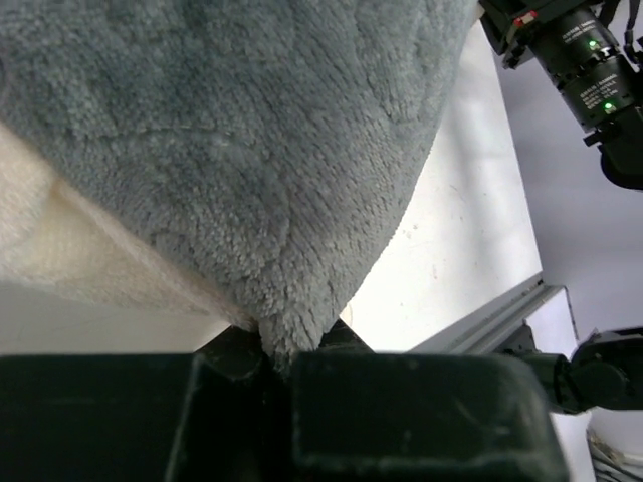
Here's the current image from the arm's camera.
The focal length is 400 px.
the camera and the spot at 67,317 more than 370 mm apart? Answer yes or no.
No
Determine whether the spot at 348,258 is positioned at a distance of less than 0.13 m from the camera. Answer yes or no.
Yes
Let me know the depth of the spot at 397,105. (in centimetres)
8.7 cm
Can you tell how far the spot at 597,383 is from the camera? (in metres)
0.367 m
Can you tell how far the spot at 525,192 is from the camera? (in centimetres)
66.4 cm
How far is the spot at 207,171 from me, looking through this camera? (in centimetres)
7.5 cm
